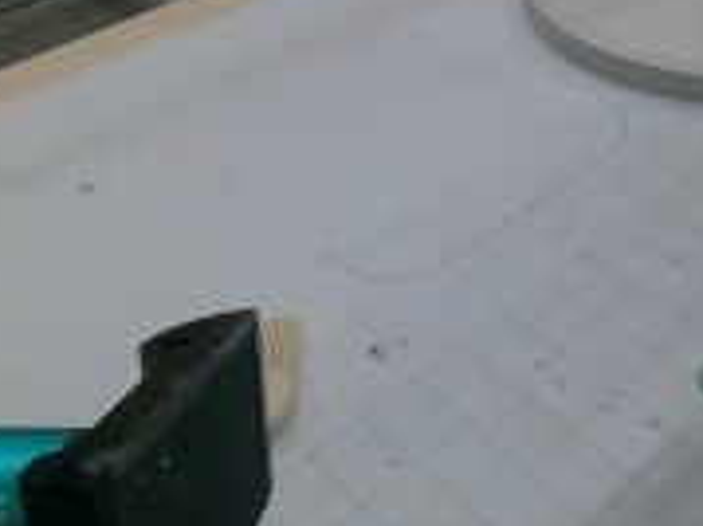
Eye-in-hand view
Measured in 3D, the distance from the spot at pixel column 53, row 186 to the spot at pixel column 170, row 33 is 12.9 cm.
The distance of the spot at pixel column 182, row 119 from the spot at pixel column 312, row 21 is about 9.8 cm.
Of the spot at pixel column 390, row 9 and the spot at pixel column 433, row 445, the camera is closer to the spot at pixel column 433, row 445.
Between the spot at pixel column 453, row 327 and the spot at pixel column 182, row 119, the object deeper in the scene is the spot at pixel column 182, row 119.
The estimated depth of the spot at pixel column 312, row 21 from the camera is 44.8 cm.
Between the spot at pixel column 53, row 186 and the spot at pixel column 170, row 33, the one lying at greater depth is the spot at pixel column 170, row 33.
